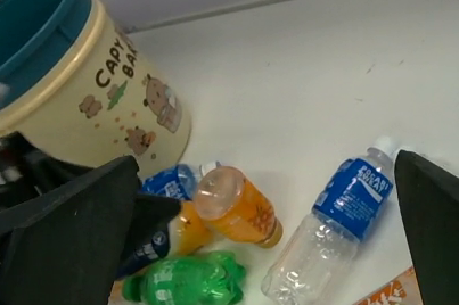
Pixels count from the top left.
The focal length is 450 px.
The approach-axis offset between the TCP and the green bottle is 82 millimetres.
Centering the tool tip on the green bottle calls for a sideways translation of 97 millimetres to the left.
